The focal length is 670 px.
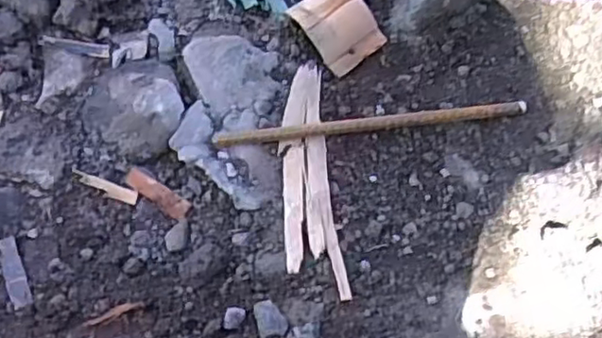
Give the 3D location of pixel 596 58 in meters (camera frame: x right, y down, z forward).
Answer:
(0.243, -0.091, 0.557)

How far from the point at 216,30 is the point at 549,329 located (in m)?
0.351

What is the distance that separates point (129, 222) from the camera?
0.527 m

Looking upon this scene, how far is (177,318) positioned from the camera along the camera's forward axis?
507 mm

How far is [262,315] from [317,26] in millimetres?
235

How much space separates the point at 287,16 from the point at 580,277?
1.025 ft

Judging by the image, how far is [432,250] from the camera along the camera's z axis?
515 millimetres

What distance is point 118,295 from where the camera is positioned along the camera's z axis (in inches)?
20.00

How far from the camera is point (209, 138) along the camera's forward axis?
1.766 feet

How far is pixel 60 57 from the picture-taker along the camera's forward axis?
0.548 metres

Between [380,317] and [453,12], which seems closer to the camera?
[380,317]

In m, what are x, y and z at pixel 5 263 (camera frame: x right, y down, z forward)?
(-0.225, 0.072, 0.506)

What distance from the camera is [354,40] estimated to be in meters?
0.562

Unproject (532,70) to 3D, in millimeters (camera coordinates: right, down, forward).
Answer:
(191, -81, 557)

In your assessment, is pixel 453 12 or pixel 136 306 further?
pixel 453 12

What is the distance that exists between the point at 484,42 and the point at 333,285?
241 millimetres

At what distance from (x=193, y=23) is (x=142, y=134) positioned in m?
0.110

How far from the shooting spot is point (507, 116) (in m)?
0.543

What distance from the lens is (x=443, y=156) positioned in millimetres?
541

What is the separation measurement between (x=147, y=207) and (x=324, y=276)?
15.1 centimetres
